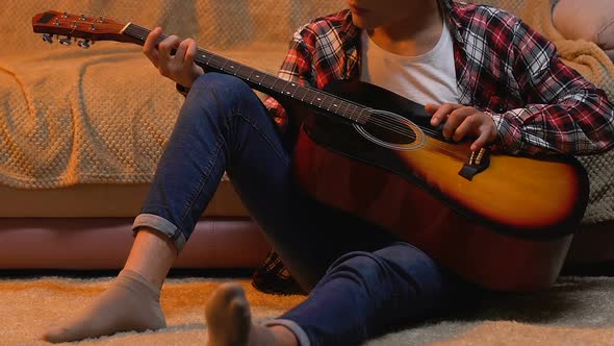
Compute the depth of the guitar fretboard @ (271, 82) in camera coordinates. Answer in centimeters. Approx. 214 cm
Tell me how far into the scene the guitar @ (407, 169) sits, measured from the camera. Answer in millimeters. Approx. 2069 mm
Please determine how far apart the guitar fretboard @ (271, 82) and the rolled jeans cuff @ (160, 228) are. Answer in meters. Approx. 0.36 m
